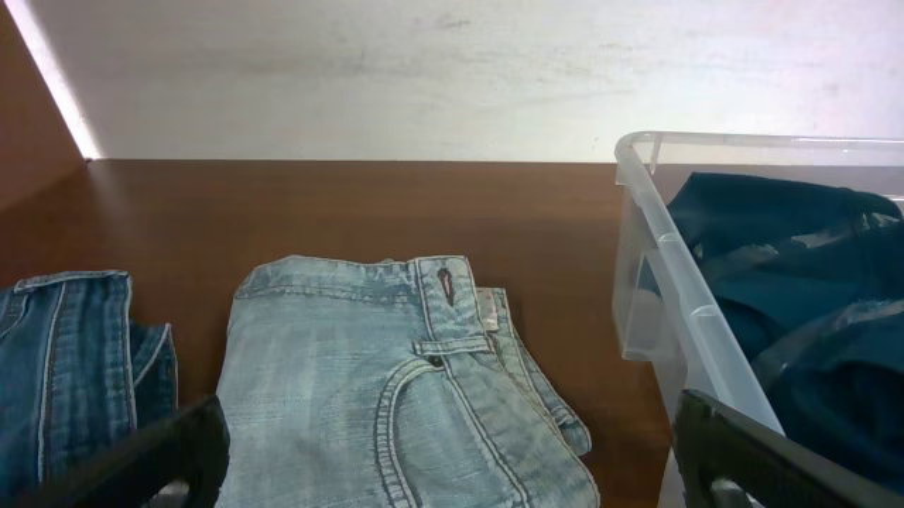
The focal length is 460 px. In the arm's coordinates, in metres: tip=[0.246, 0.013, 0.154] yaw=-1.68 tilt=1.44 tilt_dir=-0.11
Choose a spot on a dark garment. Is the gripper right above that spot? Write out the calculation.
Dark garment: pixel (86, 361)
Where the gripper would land: below the picture
Gap right in the picture ≈ -0.213 m
Gap up in the picture ≈ 0.124 m
Picture right, in the arm's axes = (cos(yaw), sin(yaw)) = (cos(-1.68), sin(-1.68)) = (-0.109, -0.994)
Picture up, in the arm's axes = (-sin(yaw), cos(yaw)) = (0.994, -0.109)
Move = gap right × picture right + gap up × picture up = -0.213 × (-0.109, -0.994) + 0.124 × (0.994, -0.109) = (0.146, 0.198) m
Goal = tip + move = (0.246, 0.013) + (0.146, 0.198) = (0.392, 0.211) m
Length of the move = √(0.146² + 0.198²) = 0.246 m
Lined up (within 0.02 m)? 0.246 ≥ 0.02, so no
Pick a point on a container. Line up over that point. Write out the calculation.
Container: pixel (692, 350)
Where the gripper would land: below the picture
Gap right in the picture ≈ 0.085 m
Gap up in the picture ≈ 0.055 m
Picture right, in the arm's axes = (cos(yaw), sin(yaw)) = (cos(-1.68), sin(-1.68)) = (-0.109, -0.994)
Picture up, in the arm's axes = (-sin(yaw), cos(yaw)) = (0.994, -0.109)
Move = gap right × picture right + gap up × picture up = 0.085 × (-0.109, -0.994) + 0.055 × (0.994, -0.109) = (0.045, -0.090) m
Goal = tip + move = (0.246, 0.013) + (0.045, -0.090) = (0.291, -0.077) m
Length of the move = √(0.045² + (-0.090)²) = 0.101 m
Lined up before moving (within 0.02 m)? 0.101 ≥ 0.02, so no
